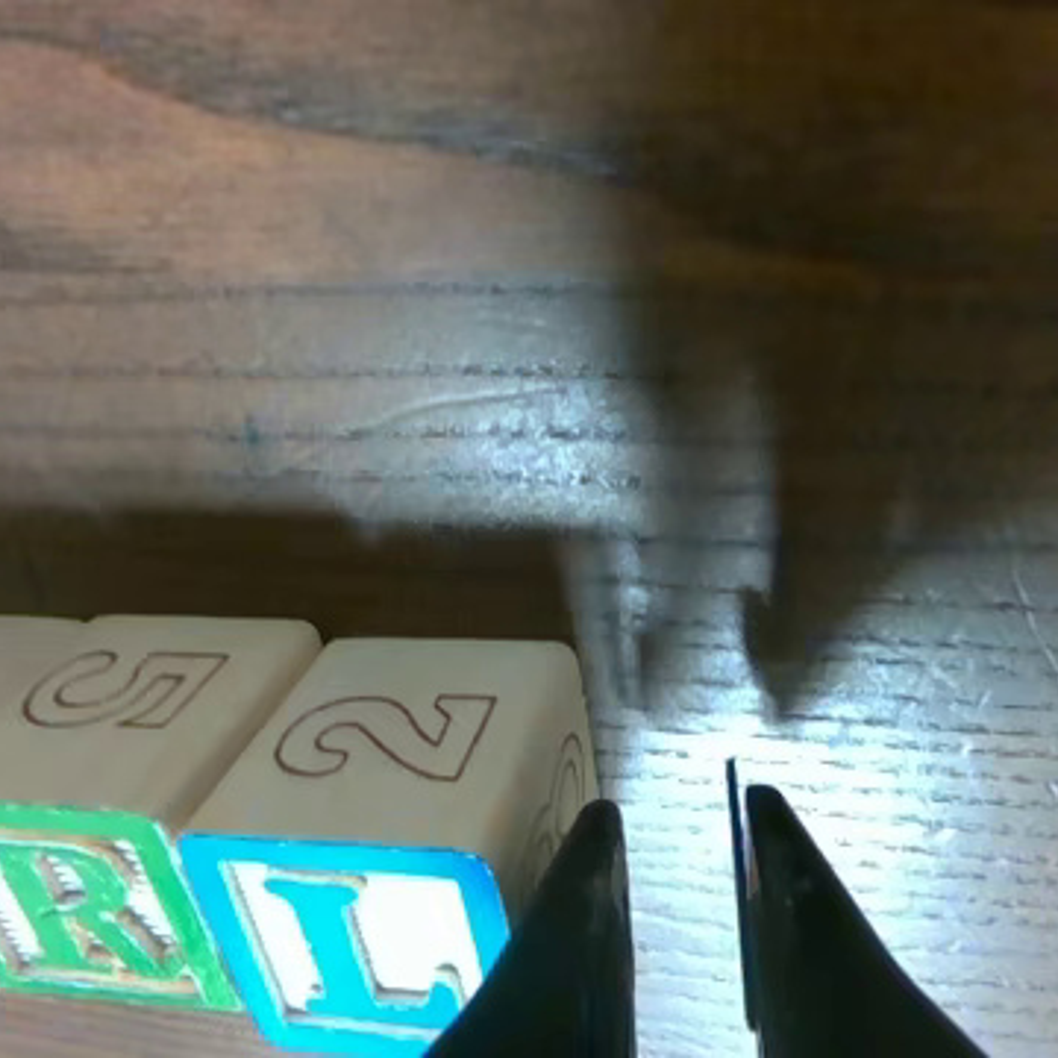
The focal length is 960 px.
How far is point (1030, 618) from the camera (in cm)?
9.3
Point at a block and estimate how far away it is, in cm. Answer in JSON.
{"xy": [39, 818], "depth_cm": 8.5}
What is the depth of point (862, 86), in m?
0.07
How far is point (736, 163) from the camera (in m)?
0.08
